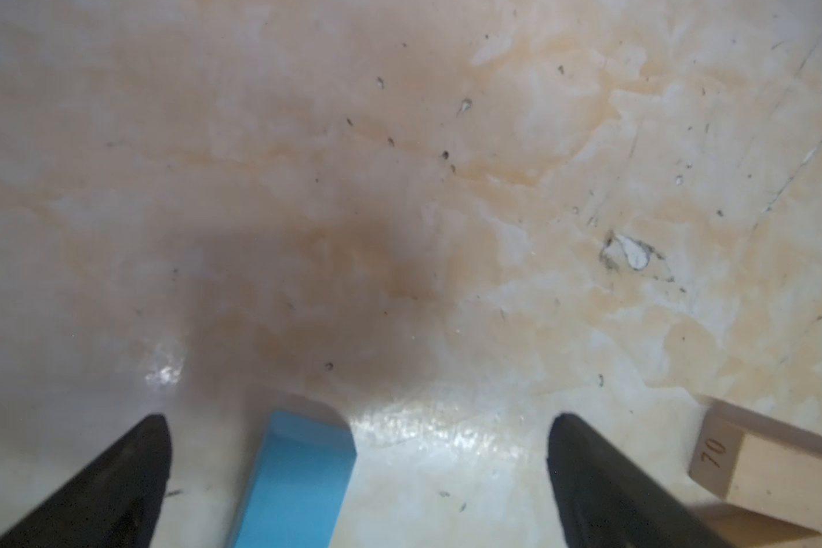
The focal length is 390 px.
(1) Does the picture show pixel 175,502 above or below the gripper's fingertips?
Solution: below
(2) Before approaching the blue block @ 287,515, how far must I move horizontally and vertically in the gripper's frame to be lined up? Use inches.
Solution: left: 0.8 / down: 1.6
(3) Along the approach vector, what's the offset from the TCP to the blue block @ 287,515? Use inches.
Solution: 0.2
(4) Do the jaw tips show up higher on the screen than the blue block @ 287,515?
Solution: yes
